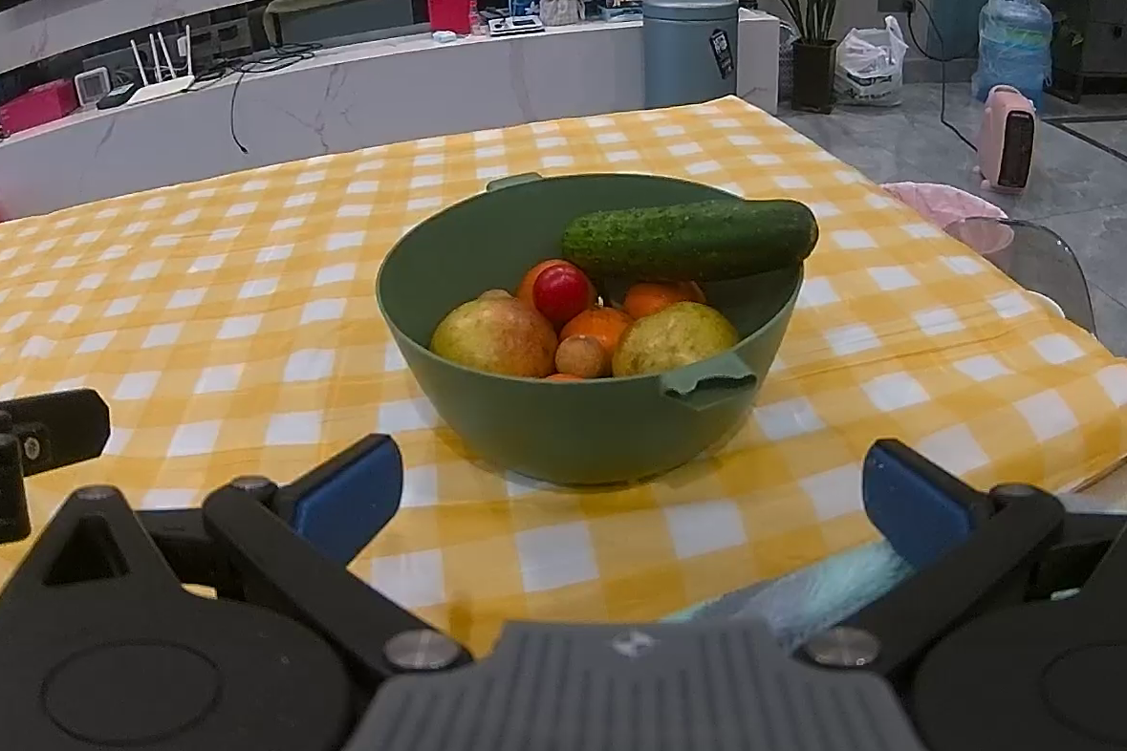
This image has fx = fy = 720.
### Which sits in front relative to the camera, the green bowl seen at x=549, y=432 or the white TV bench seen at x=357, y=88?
green bowl

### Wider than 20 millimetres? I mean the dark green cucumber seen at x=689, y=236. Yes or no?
yes

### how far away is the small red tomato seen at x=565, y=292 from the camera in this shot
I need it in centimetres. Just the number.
36.3

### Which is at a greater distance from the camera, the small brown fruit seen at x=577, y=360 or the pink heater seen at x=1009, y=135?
pink heater

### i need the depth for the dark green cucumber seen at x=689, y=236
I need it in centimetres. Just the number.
33.4

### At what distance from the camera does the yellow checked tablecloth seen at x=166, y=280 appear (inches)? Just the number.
19.5

